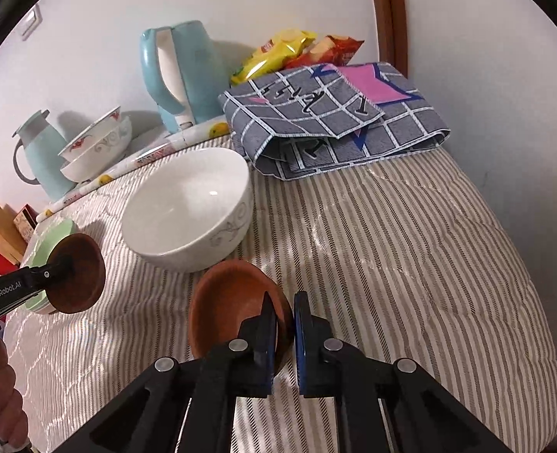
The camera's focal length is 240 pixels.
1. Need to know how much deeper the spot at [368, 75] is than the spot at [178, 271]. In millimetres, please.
95
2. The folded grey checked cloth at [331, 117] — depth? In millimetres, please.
259
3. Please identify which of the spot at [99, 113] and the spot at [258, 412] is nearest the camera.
spot at [258, 412]
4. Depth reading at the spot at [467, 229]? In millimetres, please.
170
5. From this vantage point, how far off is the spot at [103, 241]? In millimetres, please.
263
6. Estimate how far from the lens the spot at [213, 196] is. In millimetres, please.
219
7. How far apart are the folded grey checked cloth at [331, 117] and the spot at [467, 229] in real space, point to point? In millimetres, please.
195
